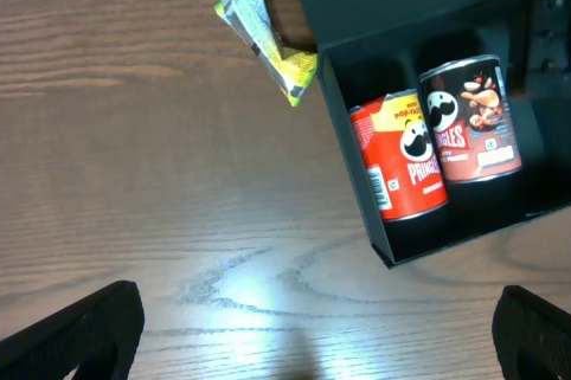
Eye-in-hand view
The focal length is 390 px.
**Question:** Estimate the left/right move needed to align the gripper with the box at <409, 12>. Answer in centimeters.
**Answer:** right: 7.6

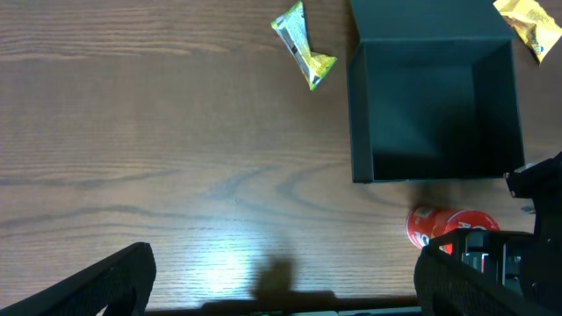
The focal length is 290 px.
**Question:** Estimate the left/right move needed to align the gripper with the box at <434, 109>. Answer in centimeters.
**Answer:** right: 23.1

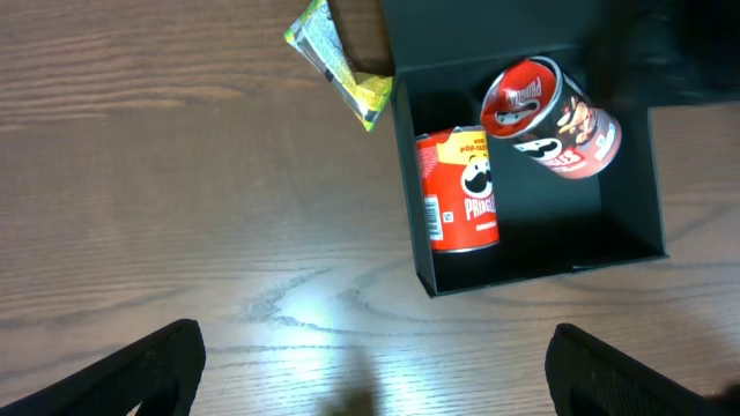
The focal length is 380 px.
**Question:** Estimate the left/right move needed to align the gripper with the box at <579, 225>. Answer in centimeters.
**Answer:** right: 21.1

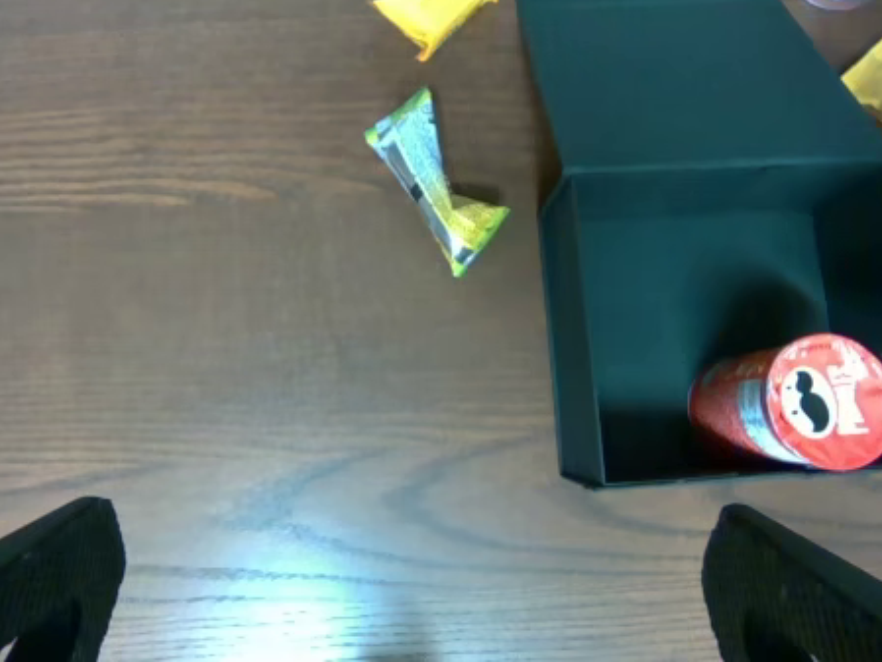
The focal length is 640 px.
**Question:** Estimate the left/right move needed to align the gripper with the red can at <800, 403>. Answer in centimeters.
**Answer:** right: 19.5

